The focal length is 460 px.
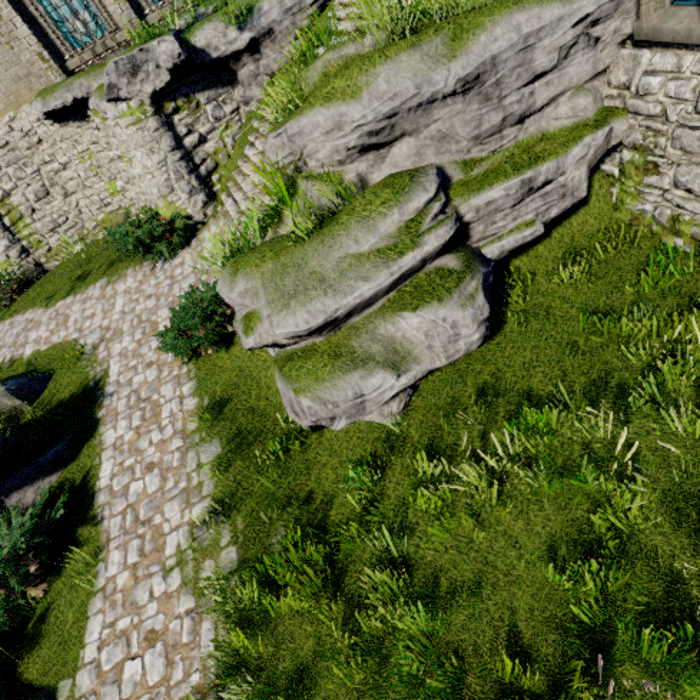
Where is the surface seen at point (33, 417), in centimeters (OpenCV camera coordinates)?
(-693, 148, 1051)

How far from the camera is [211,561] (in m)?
6.42

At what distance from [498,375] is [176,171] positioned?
10.8 metres

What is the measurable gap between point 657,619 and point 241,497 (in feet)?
17.4

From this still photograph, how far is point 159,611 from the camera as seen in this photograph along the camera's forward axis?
6.27 m

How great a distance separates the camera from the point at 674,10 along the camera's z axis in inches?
225

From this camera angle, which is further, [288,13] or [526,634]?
[288,13]

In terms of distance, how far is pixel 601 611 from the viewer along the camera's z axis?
14.1 ft

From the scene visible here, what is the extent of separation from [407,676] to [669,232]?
7.17 metres

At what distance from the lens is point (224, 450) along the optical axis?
25.1ft

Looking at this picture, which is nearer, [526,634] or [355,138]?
[526,634]

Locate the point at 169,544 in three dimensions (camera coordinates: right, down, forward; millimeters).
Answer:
(-2626, 2855, 6898)

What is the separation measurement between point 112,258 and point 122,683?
40.7 feet

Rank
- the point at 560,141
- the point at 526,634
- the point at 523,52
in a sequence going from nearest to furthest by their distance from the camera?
1. the point at 526,634
2. the point at 523,52
3. the point at 560,141

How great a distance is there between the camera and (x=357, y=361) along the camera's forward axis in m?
5.96

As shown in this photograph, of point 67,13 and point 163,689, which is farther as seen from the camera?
point 67,13

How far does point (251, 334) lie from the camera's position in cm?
662

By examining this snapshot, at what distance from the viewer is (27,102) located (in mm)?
15941

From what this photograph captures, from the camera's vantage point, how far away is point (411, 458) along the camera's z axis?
253 inches

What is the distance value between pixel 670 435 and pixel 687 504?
0.83 metres

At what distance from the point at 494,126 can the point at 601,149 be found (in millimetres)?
1705

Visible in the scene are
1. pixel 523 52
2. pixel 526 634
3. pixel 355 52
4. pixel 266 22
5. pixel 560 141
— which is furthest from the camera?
pixel 266 22

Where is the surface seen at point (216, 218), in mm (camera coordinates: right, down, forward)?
(-3752, -3752, 13256)
